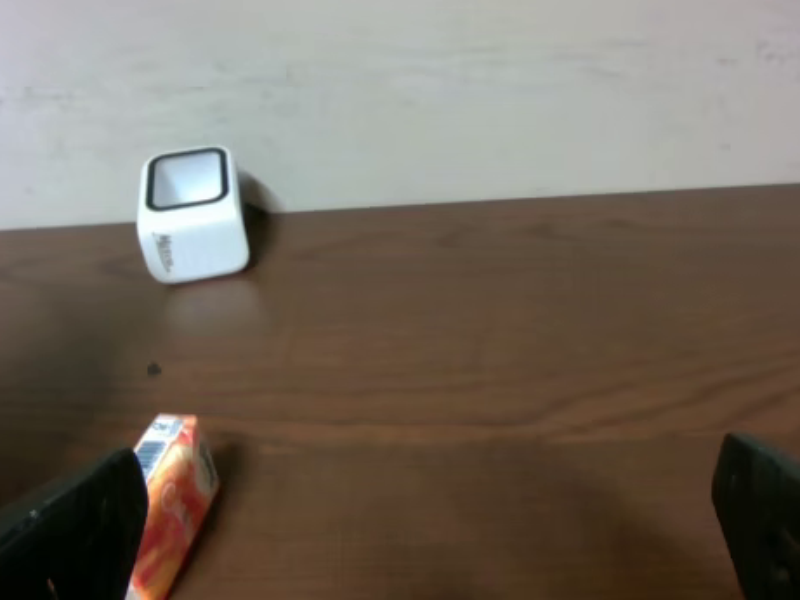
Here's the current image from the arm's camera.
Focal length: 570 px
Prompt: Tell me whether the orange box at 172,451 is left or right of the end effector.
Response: left

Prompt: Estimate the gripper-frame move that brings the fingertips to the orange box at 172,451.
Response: left 11.4 cm / down 10.4 cm / forward 12.9 cm

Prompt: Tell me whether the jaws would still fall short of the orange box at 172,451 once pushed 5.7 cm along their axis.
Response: yes

